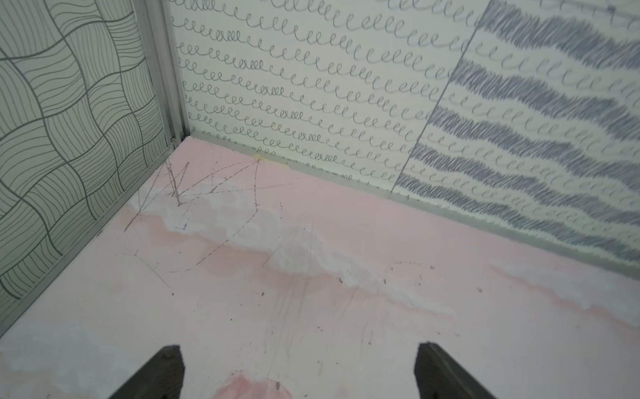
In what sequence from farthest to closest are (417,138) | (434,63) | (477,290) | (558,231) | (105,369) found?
1. (558,231)
2. (417,138)
3. (477,290)
4. (434,63)
5. (105,369)

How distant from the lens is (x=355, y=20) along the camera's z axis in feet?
1.111

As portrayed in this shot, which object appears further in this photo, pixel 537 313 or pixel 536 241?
pixel 536 241

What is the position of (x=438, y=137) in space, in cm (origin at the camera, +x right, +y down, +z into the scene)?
(16.5, -8.2, 40.4)

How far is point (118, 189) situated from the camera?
1.264 ft

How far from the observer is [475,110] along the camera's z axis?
373mm

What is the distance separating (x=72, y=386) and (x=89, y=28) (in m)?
0.340

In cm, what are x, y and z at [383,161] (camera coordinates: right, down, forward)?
(9.7, -5.6, 44.4)

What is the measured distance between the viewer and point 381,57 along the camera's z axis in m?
0.357

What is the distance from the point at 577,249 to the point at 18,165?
73.8cm

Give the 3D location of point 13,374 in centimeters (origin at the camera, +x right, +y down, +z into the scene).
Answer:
(-26.7, 14.3, 21.5)

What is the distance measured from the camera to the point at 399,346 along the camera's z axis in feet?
0.997

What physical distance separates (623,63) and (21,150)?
61.9 centimetres

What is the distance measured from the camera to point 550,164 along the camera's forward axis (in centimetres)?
39.6

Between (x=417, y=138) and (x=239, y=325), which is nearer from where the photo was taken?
(x=239, y=325)

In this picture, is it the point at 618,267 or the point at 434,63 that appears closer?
the point at 434,63

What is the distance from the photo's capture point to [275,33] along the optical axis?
14.44 inches

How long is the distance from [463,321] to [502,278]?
0.334 ft

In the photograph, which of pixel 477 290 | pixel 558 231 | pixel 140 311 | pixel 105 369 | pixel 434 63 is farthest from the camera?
pixel 558 231

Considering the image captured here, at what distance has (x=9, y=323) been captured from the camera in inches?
9.47

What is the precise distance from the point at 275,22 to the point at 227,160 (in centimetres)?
19.7

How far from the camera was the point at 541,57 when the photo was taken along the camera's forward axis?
1.069 ft

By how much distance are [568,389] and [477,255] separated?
6.26 inches
